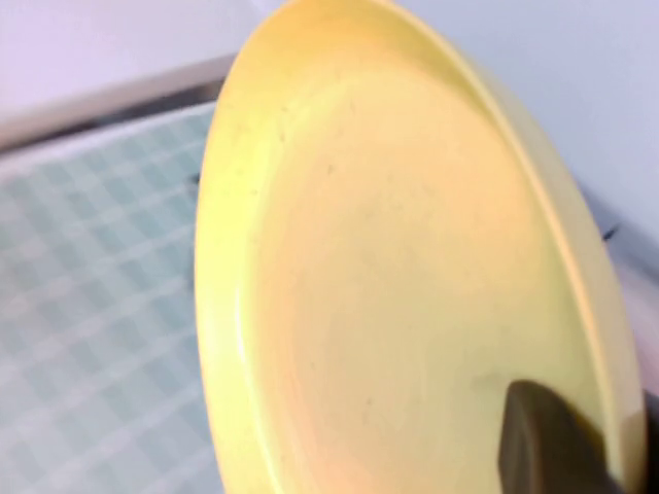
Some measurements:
nearer the camera, the point at (128, 474) or the point at (99, 86) ... the point at (128, 474)
nearer the camera, the point at (224, 303) or the point at (138, 346) ... the point at (224, 303)
the point at (25, 346) camera distance ... 532 mm
the point at (185, 280) camera range ... 587 mm
the point at (55, 331) depth from viewpoint ... 542 mm
the point at (128, 474) distance from the point at (138, 346) ... 110 mm
the point at (224, 303)–the point at (55, 331) distance ... 356 mm
